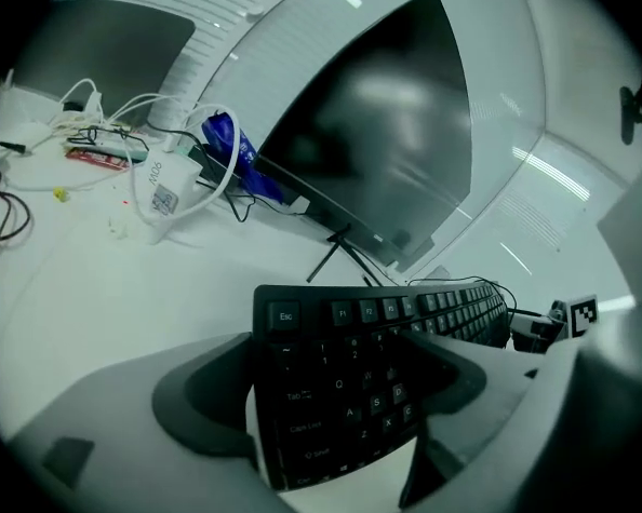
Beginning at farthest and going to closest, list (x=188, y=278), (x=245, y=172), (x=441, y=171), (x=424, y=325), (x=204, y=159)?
(x=441, y=171), (x=245, y=172), (x=204, y=159), (x=188, y=278), (x=424, y=325)

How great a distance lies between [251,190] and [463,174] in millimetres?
547

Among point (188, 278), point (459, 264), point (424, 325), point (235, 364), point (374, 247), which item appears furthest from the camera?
point (459, 264)

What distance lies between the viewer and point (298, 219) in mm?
421

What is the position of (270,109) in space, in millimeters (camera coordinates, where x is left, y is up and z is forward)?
(110, 312, 270)

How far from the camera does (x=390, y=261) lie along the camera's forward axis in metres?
0.71

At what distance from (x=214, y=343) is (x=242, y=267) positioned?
13.5 centimetres

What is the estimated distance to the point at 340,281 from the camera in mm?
343

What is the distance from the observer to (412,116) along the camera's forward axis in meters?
0.17

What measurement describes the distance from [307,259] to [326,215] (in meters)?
0.19

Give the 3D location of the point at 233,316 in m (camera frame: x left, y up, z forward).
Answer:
(0.087, -0.060, 0.148)

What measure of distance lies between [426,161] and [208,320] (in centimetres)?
40.8

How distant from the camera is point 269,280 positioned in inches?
8.46

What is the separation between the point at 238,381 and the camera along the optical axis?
75 mm

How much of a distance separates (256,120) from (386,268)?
69.4cm

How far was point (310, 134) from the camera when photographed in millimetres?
153

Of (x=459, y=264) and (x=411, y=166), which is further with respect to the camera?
(x=459, y=264)

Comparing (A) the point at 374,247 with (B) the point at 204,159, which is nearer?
(B) the point at 204,159

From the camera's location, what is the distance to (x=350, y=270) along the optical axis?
1.365 feet

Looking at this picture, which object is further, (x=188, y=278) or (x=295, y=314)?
(x=188, y=278)

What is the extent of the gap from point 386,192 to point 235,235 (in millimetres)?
263

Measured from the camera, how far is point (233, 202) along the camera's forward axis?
0.913 feet

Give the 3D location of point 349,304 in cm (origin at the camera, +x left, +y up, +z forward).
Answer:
(-1.9, -3.2, 10.5)
